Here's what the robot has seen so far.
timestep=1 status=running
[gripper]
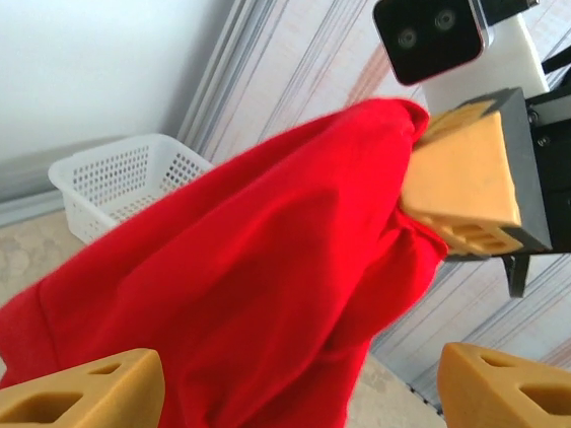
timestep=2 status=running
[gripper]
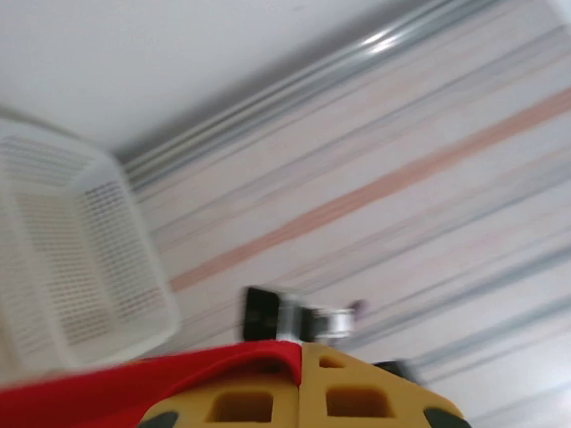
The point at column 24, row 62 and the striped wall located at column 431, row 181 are 664mm apart.
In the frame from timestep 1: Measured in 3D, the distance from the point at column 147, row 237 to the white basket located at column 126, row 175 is 583mm.
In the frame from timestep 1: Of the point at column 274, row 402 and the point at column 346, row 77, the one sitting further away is the point at column 346, row 77.
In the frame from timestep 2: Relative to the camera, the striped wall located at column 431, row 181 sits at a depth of 689mm.
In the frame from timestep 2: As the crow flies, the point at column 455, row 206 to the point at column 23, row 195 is 707mm.
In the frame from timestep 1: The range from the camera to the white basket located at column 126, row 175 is 667mm.
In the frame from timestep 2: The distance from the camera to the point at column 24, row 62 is 577mm.
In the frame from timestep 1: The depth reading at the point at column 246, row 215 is 114mm.
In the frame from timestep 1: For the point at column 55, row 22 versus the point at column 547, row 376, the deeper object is the point at column 55, row 22.
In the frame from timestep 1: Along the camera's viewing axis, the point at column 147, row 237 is 133mm out.
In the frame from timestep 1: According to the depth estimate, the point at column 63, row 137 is 657mm from the camera.
